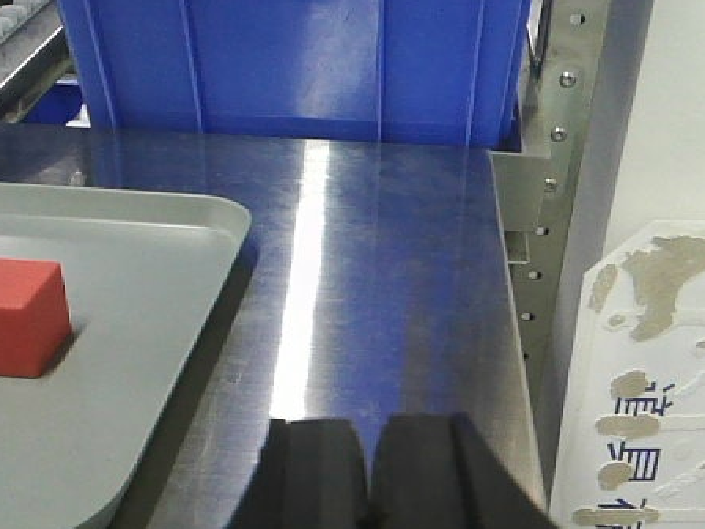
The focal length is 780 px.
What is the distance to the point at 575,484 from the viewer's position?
3.045ft

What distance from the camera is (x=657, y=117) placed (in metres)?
0.743

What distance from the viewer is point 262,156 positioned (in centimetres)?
54.7

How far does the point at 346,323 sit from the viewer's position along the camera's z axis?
1.216 ft

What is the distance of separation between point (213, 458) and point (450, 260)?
7.21 inches

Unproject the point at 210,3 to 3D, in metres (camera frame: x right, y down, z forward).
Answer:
(-0.097, -0.178, 0.535)

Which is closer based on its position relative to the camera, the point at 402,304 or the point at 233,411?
the point at 233,411

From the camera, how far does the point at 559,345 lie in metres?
0.855

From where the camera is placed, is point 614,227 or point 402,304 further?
point 614,227

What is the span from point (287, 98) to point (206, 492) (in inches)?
14.17

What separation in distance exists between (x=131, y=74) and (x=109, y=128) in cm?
4.3

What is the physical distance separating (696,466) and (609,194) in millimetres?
364

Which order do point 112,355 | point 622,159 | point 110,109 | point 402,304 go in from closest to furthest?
1. point 112,355
2. point 402,304
3. point 110,109
4. point 622,159

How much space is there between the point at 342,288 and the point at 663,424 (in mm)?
632

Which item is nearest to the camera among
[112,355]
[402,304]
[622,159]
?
[112,355]

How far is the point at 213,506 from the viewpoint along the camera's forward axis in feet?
0.905

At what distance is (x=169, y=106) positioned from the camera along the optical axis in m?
0.594

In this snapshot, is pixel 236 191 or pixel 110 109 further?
pixel 110 109

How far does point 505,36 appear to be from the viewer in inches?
20.61

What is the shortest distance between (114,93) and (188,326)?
301 millimetres

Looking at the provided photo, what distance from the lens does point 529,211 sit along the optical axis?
23.80 inches

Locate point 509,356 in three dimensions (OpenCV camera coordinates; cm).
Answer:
(7.0, 4.1, 34.8)

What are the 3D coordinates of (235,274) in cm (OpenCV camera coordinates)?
(-6.1, 0.5, 40.5)
